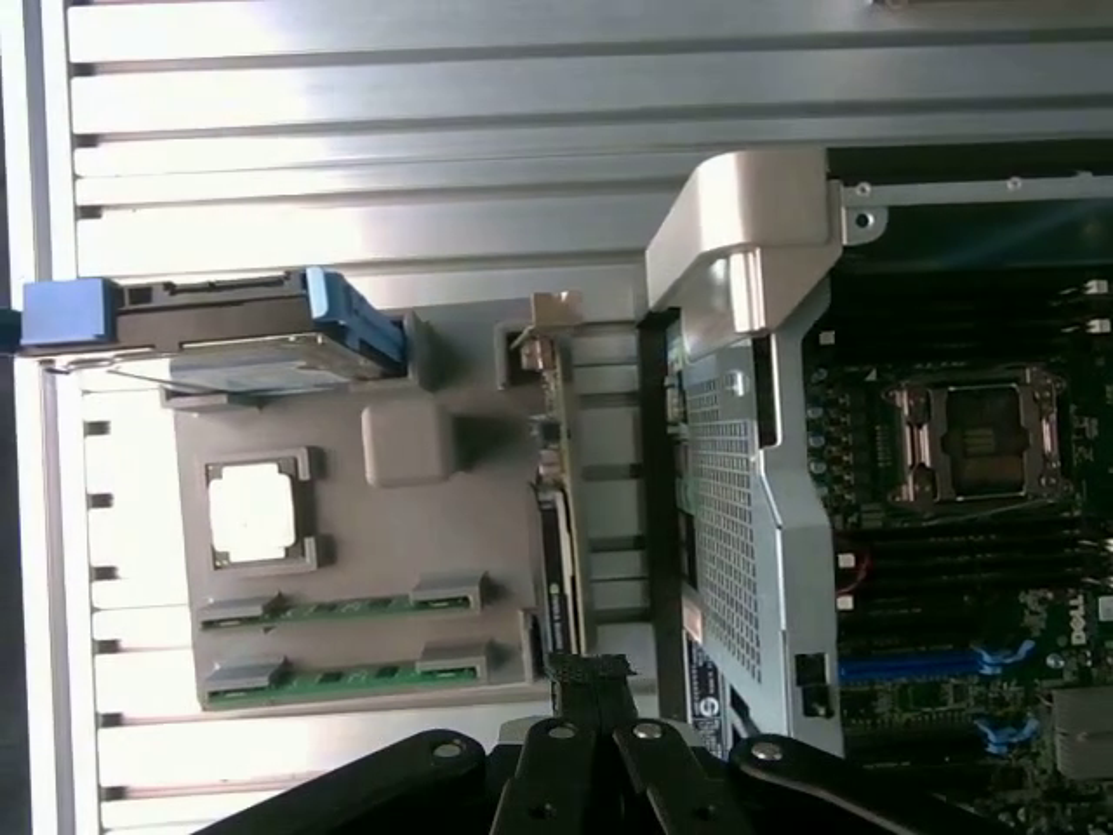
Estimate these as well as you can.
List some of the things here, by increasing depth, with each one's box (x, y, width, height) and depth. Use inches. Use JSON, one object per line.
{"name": "green RAM module", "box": [209, 663, 269, 45], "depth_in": 13.8}
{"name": "green RAM module", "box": [202, 595, 269, 35], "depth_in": 14.0}
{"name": "black computer motherboard", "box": [803, 268, 310, 567], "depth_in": 14.3}

